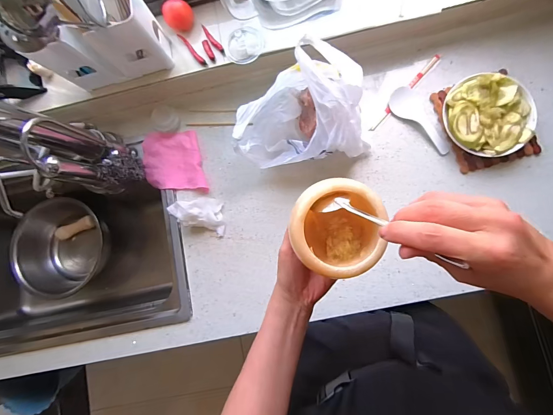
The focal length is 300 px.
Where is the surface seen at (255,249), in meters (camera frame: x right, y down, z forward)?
(-0.044, 0.094, 0.681)

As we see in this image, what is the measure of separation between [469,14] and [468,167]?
12.60 inches

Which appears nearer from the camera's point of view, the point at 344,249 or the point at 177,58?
the point at 344,249

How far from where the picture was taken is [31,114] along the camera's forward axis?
55.4 cm

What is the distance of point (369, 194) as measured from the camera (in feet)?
0.980

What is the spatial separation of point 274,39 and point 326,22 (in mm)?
115

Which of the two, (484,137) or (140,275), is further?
(140,275)

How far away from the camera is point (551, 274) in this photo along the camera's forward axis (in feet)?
0.699

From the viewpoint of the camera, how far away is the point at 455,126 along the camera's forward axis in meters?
0.584

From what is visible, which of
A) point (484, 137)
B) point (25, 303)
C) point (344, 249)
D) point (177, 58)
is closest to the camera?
point (344, 249)

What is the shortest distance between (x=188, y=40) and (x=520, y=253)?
70.3cm

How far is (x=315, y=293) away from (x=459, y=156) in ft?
1.524

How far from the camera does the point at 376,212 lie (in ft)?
0.980

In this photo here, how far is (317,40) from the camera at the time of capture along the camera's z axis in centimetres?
51.7

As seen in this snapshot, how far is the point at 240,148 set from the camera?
23.31 inches

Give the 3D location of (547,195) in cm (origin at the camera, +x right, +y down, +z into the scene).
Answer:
(57.3, -2.6, 59.8)

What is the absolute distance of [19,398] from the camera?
0.805 metres

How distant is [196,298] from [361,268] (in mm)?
491

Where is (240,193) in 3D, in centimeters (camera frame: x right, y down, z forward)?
(-8.0, -3.1, 69.9)

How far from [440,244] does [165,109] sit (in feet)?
2.295

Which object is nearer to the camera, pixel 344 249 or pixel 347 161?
pixel 344 249

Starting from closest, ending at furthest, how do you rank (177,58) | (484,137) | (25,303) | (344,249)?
(344,249), (484,137), (177,58), (25,303)

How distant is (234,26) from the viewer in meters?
0.651
